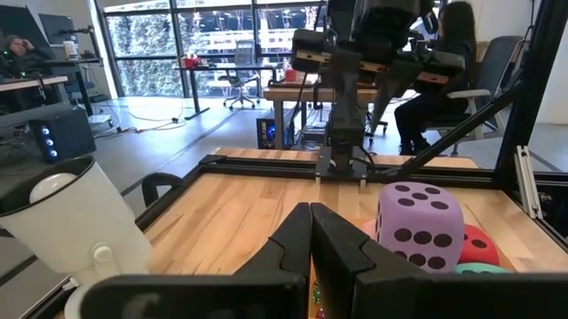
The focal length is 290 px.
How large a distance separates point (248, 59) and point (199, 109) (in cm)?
116.5

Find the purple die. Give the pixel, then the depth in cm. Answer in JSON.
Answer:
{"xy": [419, 226], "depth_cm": 29.2}

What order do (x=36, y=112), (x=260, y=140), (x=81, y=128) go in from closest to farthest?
1. (x=260, y=140)
2. (x=36, y=112)
3. (x=81, y=128)

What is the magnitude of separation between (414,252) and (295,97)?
171.6 cm

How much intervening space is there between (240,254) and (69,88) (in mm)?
4490

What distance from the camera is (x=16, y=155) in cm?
327.0

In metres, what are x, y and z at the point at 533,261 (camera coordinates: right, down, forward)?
(0.386, 0.155, 0.442)

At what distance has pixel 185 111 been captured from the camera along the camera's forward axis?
183.41 inches

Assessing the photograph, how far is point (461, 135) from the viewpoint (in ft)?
2.015

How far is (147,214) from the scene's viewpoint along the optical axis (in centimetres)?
57.0

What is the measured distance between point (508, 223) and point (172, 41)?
16.574 ft

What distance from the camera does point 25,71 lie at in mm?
3046

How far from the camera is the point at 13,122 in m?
2.778

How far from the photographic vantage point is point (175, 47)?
4.601 metres

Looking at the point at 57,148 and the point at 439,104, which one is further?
the point at 57,148

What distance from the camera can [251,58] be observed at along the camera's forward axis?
4433 mm

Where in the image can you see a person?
[459,33]

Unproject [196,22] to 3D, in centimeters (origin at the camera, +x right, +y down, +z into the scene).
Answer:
(-136.9, -215.1, 438.5)

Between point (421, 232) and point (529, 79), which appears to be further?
point (529, 79)
